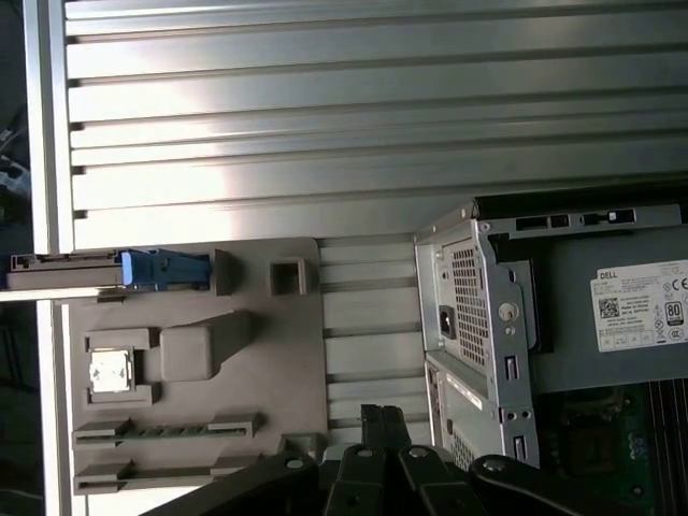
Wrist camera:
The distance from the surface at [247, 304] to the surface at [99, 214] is 15.7 cm.
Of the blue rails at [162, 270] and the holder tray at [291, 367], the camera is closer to the blue rails.
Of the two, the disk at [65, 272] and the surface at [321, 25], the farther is the surface at [321, 25].
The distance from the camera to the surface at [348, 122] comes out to 38.1 cm.
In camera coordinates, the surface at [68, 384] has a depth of 36.9 cm.
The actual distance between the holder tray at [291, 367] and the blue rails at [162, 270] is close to 16.2 cm.
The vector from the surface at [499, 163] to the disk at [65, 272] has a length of 34.1 cm.
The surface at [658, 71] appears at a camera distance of 38.6 cm.
